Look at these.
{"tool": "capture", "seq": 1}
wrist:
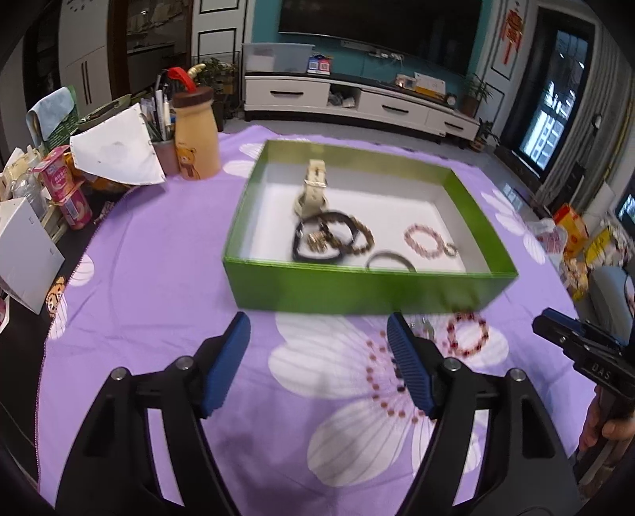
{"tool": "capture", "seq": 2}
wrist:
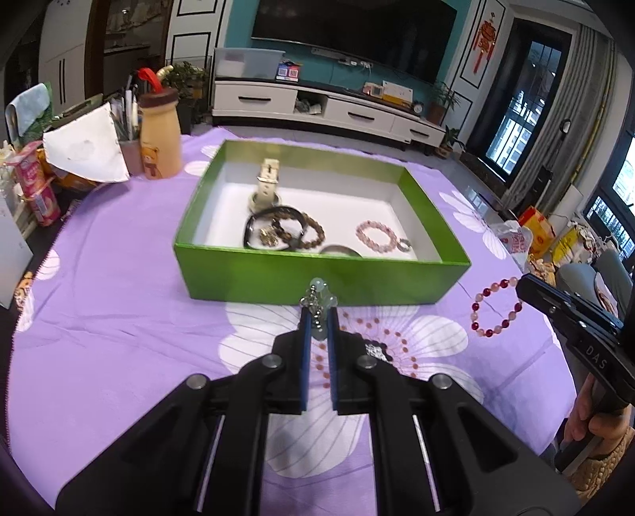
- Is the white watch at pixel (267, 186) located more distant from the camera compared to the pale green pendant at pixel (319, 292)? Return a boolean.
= true
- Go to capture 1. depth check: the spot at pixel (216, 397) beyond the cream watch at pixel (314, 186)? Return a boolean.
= false
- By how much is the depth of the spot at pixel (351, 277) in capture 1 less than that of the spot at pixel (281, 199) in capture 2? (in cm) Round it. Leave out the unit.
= 16
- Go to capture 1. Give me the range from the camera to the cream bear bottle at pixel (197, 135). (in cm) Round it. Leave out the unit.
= 29
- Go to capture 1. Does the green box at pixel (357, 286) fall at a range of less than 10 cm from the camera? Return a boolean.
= false
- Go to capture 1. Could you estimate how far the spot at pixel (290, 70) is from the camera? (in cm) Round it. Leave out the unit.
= 136
